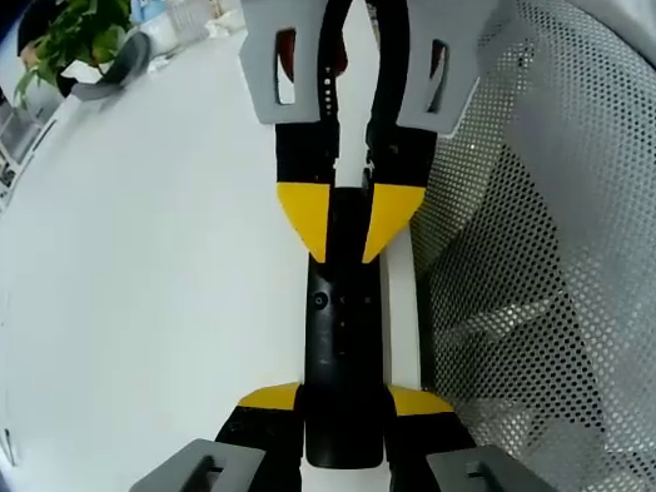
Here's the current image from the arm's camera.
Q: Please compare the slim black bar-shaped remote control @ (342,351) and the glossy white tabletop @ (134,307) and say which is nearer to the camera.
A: the slim black bar-shaped remote control
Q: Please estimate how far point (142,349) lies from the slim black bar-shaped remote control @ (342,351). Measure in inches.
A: 5.3 in
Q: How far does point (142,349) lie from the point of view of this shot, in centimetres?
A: 13.6 cm
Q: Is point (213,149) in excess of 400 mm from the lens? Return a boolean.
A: false
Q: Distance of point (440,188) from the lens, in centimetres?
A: 17.7 cm
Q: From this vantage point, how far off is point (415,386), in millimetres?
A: 118 mm
